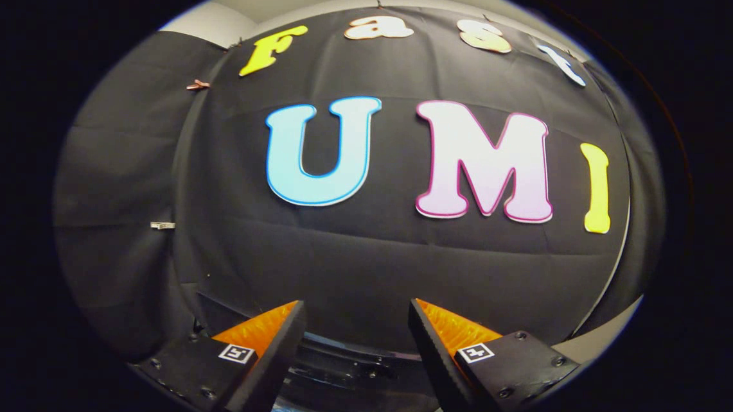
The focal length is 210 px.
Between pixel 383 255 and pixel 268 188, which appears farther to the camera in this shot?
pixel 268 188

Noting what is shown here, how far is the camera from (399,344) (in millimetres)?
456

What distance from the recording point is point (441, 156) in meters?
0.447

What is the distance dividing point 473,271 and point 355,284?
289 mm

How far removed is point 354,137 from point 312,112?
15.6 centimetres

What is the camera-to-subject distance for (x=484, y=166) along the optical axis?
16.70 inches

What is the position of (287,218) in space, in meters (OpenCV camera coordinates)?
(-0.208, 0.036, 0.527)

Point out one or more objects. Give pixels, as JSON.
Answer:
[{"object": "dark machine", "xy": [355, 369]}]

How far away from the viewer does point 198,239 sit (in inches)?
24.43

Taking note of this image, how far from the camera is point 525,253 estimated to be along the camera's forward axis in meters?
0.395

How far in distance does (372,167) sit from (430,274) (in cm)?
31.5

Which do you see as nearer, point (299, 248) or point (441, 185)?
point (441, 185)

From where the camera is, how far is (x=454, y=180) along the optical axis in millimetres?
441

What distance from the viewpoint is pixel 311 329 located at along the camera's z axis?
1.694ft

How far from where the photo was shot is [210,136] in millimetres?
605

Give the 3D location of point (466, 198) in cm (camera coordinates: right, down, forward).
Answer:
(22.5, -2.2, 43.6)

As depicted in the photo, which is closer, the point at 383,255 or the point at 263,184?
the point at 383,255

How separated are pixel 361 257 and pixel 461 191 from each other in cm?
29.2
